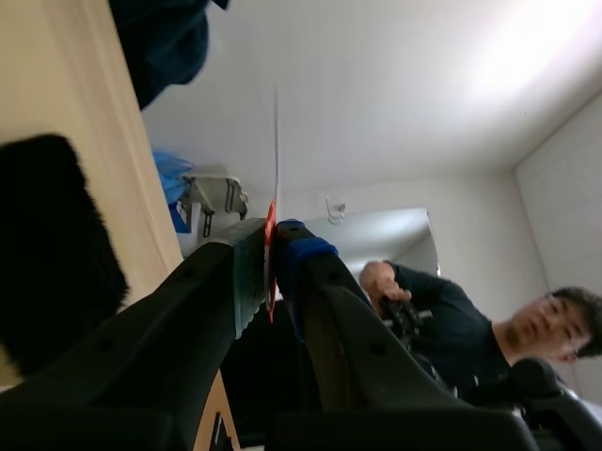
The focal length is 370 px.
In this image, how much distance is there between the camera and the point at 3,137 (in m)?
0.271

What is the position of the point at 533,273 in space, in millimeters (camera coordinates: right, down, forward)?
(1451, 323, 2327)

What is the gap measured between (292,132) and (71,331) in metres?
1.757

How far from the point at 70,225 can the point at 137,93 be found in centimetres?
53.1

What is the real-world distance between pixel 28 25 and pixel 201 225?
216.2 cm

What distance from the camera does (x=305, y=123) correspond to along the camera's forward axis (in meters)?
1.774

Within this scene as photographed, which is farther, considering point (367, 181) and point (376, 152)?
point (367, 181)

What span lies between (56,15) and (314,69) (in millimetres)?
1193

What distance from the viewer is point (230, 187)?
2.053 metres

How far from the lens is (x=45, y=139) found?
16.4 centimetres

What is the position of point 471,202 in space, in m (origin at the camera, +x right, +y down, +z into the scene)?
(1.108, -0.141, 2.461)

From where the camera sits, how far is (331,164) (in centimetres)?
219.9

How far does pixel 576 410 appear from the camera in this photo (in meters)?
0.655

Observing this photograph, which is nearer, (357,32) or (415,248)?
(357,32)

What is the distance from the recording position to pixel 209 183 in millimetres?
2115

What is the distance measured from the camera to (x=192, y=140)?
181.0cm

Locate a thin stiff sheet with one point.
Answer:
[275, 141]

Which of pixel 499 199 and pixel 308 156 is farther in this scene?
pixel 499 199
